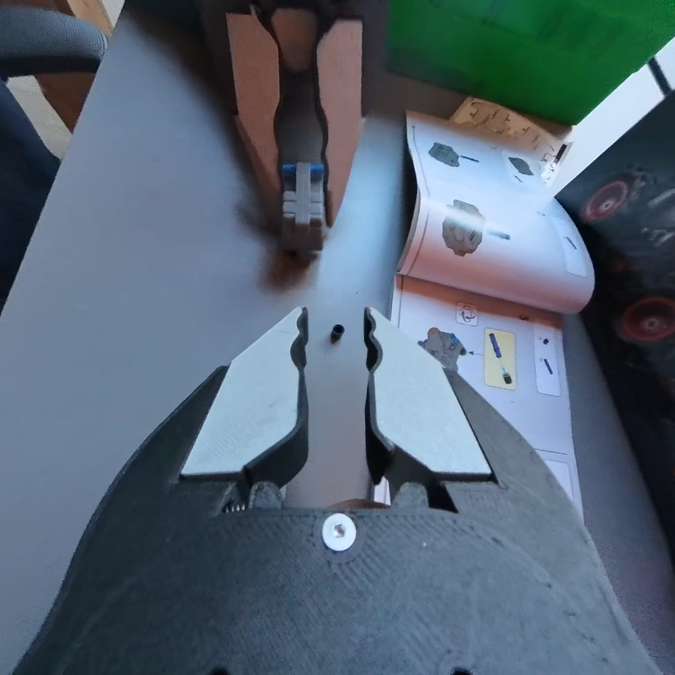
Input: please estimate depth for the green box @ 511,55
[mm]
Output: The depth is 243 mm.
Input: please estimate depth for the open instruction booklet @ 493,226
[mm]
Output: The depth is 180 mm.
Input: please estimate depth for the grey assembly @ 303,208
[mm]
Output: The depth is 160 mm.
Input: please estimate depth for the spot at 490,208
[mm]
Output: The depth is 189 mm.
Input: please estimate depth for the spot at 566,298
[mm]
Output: The depth is 186 mm.
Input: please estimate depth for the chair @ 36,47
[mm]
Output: The depth is 315 mm.
